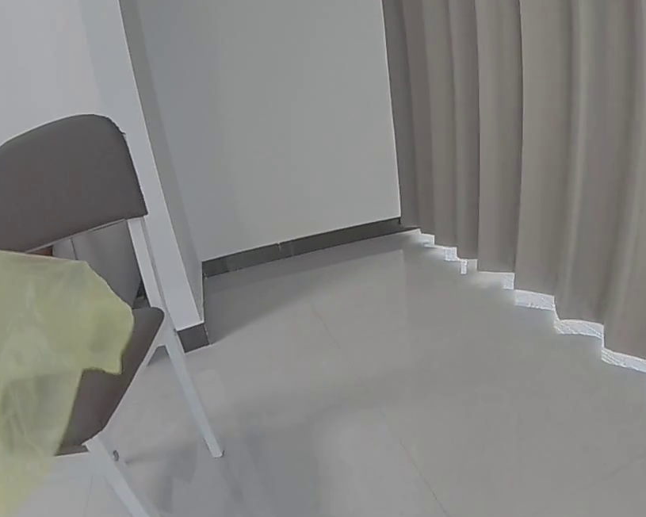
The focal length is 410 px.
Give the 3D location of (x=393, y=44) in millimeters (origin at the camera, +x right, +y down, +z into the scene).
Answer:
(342, -1095, 2055)

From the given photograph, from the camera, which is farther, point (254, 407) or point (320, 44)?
point (320, 44)

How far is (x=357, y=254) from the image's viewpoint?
7.279 feet

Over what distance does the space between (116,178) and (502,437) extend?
98.1cm

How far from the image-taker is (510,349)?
47.06 inches

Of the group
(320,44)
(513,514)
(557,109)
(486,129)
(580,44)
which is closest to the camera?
(513,514)

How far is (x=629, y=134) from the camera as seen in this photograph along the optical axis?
0.94 metres

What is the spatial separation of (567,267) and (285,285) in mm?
1210

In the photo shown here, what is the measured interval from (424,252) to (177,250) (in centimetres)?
124.5

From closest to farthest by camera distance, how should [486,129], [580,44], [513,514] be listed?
[513,514], [580,44], [486,129]

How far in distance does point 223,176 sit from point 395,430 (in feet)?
5.10

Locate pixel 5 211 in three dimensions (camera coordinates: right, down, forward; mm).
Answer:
(-583, -120, 671)

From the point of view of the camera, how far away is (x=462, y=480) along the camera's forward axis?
75.6 cm

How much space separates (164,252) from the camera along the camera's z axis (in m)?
1.39

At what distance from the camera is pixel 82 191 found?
2.290 feet

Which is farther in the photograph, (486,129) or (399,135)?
(399,135)

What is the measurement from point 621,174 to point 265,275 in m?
1.61

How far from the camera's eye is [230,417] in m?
1.08

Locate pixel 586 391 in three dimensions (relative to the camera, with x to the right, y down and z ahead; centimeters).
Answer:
(72.1, 32.3, 95.5)

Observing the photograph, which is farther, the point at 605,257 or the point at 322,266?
the point at 322,266

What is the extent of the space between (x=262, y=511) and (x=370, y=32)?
2.16 m

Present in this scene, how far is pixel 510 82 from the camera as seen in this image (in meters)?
1.40

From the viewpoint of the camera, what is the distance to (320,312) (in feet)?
5.33
